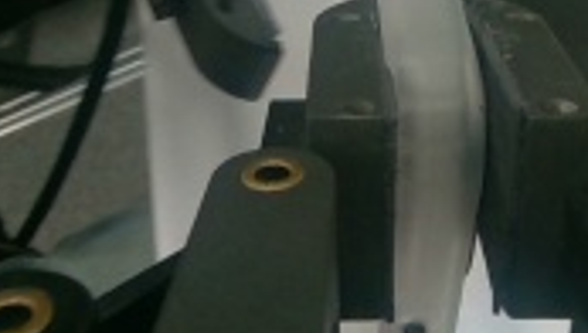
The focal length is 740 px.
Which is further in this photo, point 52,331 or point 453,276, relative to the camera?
point 453,276

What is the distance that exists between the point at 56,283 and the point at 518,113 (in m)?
0.047

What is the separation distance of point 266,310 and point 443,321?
0.049 m

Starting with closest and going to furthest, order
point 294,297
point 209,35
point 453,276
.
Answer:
point 294,297, point 453,276, point 209,35

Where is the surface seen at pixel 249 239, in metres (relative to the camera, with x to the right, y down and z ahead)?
(-0.004, 0.006, 0.067)

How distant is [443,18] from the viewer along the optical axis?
0.095 meters

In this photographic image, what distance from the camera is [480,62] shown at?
9.1 centimetres

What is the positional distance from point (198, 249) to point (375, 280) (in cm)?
2.6

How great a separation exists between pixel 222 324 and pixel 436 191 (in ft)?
0.130

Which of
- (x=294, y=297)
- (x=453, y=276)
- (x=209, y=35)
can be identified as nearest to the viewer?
(x=294, y=297)

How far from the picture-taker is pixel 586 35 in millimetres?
263

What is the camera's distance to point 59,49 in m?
1.600

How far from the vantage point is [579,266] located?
76 millimetres

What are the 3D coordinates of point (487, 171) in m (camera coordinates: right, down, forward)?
(0.023, 0.001, 0.088)

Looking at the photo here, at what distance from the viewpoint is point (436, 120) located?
8.6cm

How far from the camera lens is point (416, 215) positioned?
0.092 m

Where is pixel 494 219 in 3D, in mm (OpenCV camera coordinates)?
(23, 6, 85)

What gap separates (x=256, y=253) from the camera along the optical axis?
0.216 feet

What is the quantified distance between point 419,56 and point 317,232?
0.033 meters

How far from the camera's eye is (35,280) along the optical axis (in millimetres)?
68

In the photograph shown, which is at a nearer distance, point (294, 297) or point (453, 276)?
point (294, 297)

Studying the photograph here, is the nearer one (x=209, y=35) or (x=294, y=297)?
(x=294, y=297)
